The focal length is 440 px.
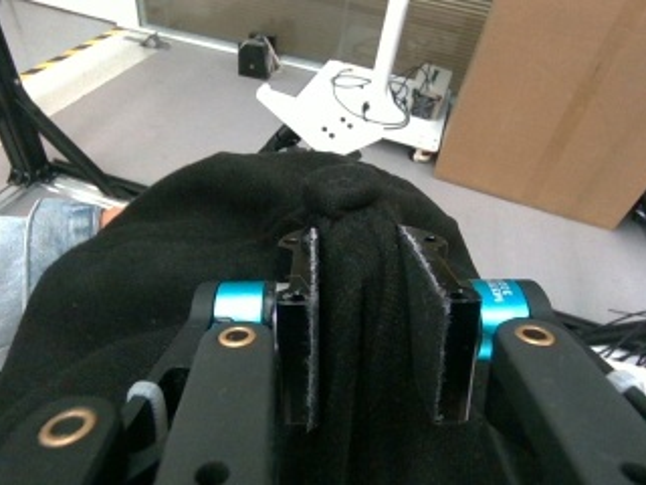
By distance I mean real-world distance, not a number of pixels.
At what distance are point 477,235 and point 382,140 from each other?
66.4 cm

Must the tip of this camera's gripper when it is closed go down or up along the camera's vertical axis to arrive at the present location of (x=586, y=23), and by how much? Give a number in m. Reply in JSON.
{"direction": "up", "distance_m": 0.694}

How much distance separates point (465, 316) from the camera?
0.253 ft

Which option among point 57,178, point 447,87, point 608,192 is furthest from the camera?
point 447,87

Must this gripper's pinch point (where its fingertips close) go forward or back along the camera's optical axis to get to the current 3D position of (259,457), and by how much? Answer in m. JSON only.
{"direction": "back", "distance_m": 0.065}

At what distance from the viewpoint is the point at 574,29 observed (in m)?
1.40

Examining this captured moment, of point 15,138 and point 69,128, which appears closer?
point 15,138

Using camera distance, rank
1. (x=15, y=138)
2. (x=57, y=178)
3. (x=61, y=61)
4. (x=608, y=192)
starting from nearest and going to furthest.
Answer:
1. (x=15, y=138)
2. (x=57, y=178)
3. (x=608, y=192)
4. (x=61, y=61)

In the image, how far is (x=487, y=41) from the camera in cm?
151.4

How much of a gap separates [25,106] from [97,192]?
13.32 inches

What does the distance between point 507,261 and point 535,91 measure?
0.60 m

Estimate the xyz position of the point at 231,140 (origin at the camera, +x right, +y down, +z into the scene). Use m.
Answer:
(-0.398, -0.442, 1.890)

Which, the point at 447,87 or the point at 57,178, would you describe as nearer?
the point at 57,178

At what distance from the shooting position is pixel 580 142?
1.60 metres

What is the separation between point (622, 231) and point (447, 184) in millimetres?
717

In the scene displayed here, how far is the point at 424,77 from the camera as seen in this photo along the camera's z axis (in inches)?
80.84

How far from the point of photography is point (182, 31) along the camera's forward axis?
267.6 centimetres

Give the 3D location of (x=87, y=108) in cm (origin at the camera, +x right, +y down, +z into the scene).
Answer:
(-105.5, -60.2, 193.1)

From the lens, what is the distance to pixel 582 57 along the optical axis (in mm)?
1442

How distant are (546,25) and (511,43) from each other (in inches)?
4.33

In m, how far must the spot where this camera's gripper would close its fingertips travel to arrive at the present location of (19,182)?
1.70

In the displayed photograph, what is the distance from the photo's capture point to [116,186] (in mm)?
1497

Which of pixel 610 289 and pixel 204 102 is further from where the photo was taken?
pixel 204 102

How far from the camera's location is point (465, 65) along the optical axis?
2192 mm

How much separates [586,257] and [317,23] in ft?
5.84

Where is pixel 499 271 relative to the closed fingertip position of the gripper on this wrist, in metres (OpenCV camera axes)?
(0.599, 0.094, 1.405)

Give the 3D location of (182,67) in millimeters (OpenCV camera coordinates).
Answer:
(-763, -950, 2359)
